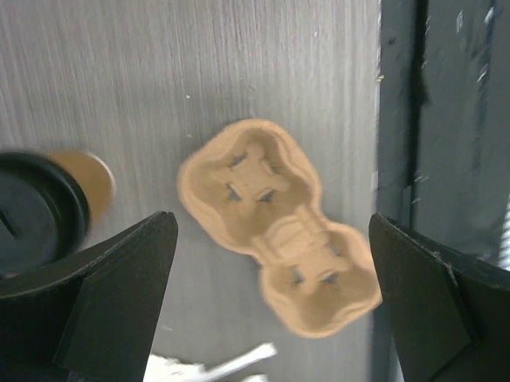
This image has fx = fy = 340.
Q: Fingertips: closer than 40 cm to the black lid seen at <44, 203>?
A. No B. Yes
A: B
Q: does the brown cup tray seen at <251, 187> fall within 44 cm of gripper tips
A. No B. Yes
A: B
